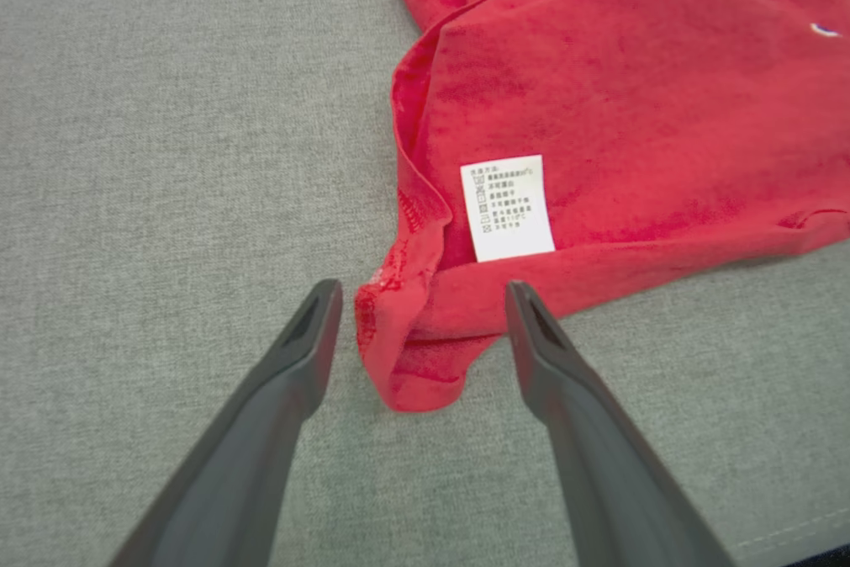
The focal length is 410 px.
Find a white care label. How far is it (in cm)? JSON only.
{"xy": [507, 207], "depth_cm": 13.2}
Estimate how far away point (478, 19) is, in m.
0.130
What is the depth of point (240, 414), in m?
0.069
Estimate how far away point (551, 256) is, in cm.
12.9
